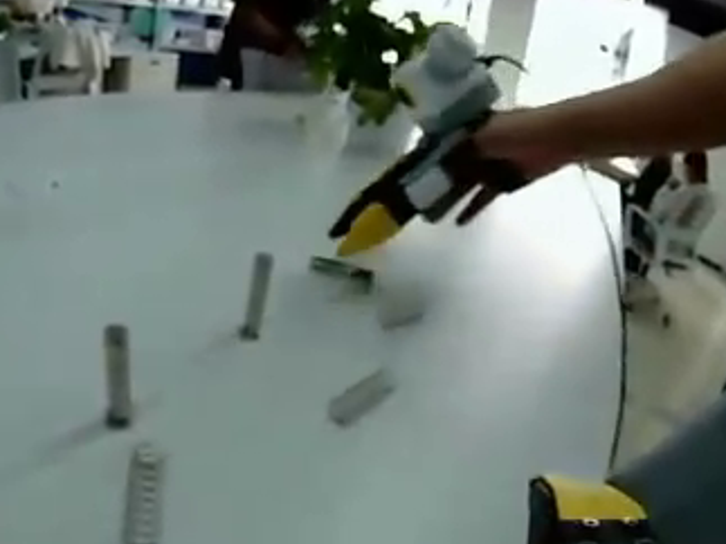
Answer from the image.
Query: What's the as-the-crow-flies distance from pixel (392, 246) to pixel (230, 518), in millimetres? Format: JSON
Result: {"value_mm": 370}
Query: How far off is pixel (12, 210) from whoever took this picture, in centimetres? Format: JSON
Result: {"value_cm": 37.6}
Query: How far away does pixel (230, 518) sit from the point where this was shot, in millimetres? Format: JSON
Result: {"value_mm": 185}
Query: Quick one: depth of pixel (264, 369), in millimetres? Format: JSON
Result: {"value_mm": 284}
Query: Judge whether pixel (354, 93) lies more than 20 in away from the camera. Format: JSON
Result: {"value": true}
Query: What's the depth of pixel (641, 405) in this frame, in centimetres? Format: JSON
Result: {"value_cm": 194.1}
